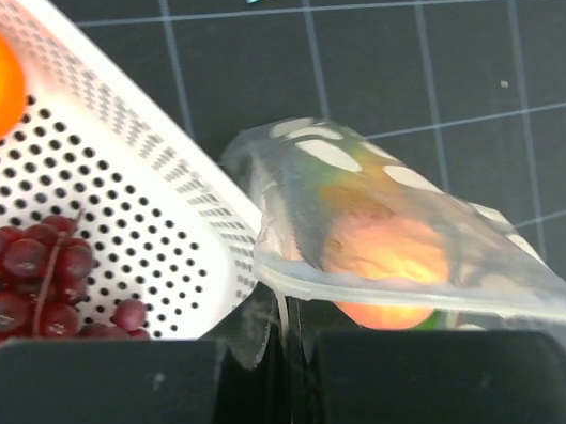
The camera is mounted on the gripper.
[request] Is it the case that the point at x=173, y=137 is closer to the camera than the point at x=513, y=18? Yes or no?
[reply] Yes
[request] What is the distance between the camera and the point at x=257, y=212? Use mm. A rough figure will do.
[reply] The scene depth at the point at x=257, y=212 is 236 millimeters.
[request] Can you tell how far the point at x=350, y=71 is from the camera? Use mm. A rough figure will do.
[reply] Along the camera's viewing axis, the point at x=350, y=71 is 345 millimeters out.
